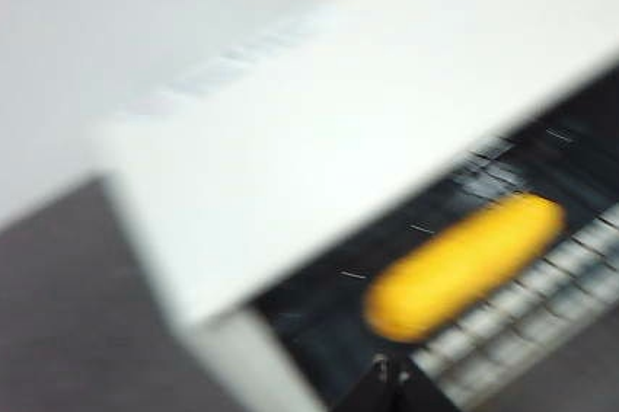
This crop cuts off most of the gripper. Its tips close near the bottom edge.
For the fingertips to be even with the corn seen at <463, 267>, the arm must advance 26 cm.
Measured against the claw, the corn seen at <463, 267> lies right.
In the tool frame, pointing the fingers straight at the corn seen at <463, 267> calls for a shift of 4 cm right and 8 cm down.
